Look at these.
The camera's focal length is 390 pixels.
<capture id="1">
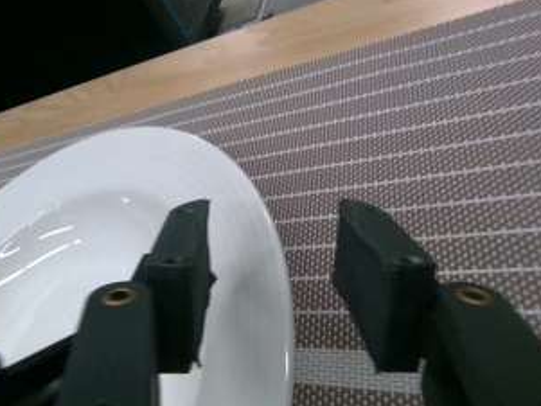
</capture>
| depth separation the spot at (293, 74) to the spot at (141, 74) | 7 cm |
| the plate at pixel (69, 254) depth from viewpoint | 18 cm |
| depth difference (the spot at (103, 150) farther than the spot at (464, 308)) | 12 cm |
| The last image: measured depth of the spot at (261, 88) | 22 cm |
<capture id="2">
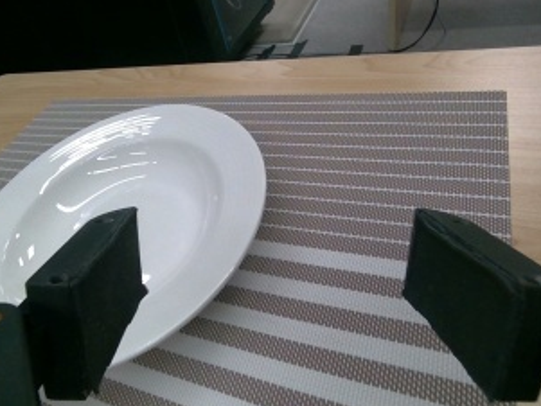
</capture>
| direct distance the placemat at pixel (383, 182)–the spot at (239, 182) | 9 cm |
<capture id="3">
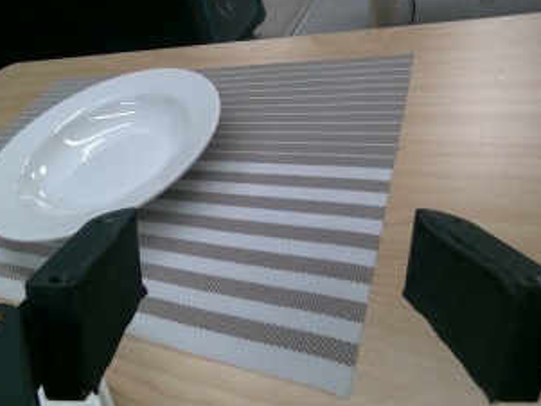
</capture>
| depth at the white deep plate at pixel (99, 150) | 36 cm |
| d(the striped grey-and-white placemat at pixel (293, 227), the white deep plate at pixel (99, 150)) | 21 cm |
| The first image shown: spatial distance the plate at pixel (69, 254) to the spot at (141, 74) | 16 cm |
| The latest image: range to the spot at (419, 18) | 167 cm |
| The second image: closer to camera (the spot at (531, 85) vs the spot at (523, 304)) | the spot at (523, 304) |
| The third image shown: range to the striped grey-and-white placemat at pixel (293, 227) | 25 cm |
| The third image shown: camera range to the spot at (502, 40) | 34 cm |
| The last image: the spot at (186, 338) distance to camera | 21 cm |
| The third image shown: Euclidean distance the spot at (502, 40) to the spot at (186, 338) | 34 cm |
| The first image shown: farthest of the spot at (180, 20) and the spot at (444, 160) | the spot at (180, 20) |
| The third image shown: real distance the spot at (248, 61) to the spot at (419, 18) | 153 cm |
